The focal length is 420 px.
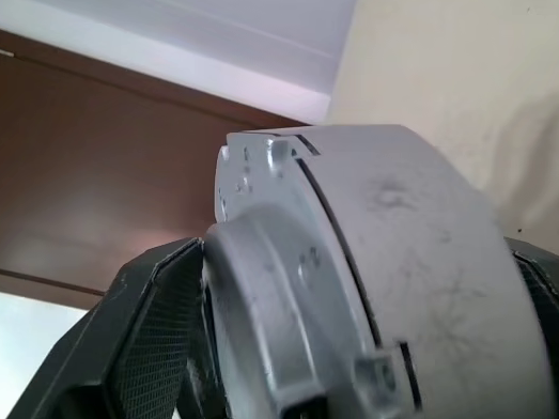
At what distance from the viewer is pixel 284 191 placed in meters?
0.073

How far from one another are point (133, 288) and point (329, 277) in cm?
3.5

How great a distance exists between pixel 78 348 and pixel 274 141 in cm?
4.6

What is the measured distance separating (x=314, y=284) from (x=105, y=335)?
0.033 m

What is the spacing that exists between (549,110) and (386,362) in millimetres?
171

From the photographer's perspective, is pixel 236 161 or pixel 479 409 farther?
pixel 236 161

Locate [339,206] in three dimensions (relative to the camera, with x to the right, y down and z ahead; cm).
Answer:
(0.9, 0.0, 6.4)

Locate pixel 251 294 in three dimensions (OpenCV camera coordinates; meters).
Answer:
(-0.005, 0.014, 0.072)

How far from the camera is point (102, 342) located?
0.063m

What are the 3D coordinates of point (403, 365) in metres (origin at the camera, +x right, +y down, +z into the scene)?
(0.017, 0.021, 0.057)

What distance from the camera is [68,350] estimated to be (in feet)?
0.210

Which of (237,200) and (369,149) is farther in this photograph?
(237,200)

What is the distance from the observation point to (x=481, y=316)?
0.199 feet

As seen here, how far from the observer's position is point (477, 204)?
0.225 ft

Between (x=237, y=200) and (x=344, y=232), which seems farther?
(x=237, y=200)

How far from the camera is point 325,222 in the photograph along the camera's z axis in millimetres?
63

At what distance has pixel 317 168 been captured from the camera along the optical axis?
6.9cm

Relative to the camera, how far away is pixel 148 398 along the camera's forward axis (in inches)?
2.68

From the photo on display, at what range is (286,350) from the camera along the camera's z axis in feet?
0.222
